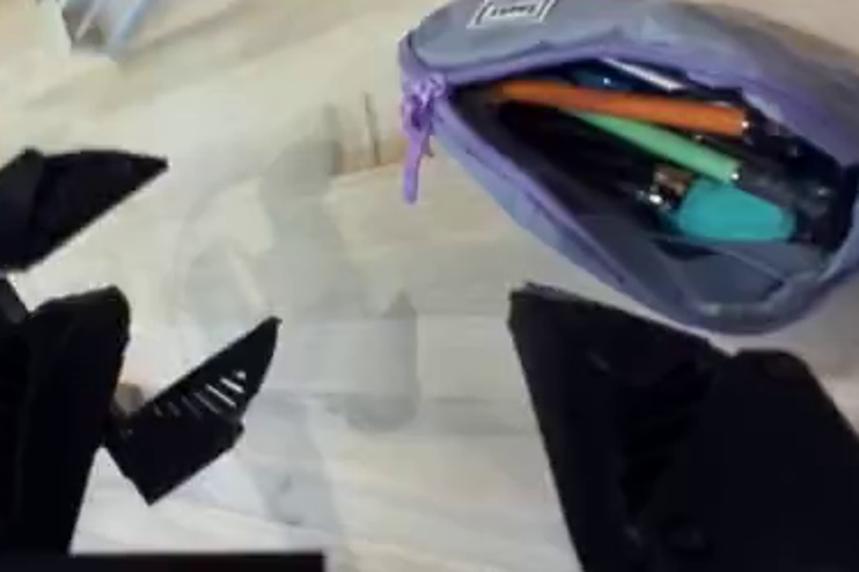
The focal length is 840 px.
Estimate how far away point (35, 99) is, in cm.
81.7
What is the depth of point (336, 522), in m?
0.551
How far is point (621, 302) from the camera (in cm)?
40.0
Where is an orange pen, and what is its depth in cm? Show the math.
Position in the image: (628, 106)
Endpoints: (502, 85), (745, 123)
Span in the image = sqrt((745 - 502)^2 + (123 - 85)^2) = 246 px
True span: about 10.2 cm
Depth = focal length * true span / span in the image = 840 * 10.2 / 246 = 34.8 cm
